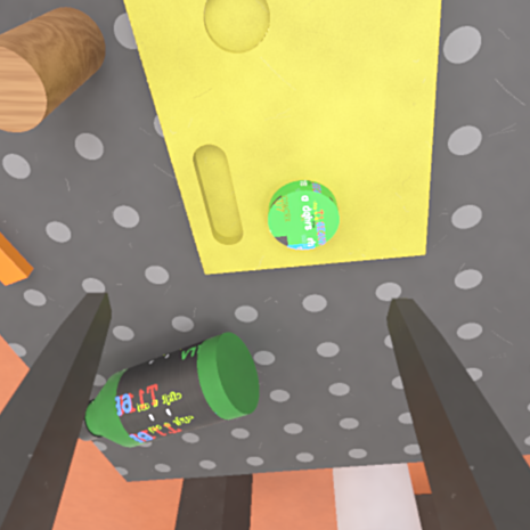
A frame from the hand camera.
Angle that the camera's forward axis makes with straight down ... 40°
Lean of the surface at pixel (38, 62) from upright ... 0°
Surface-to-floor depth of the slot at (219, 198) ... 8 mm
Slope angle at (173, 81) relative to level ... 0°
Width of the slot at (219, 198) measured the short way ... 18 mm
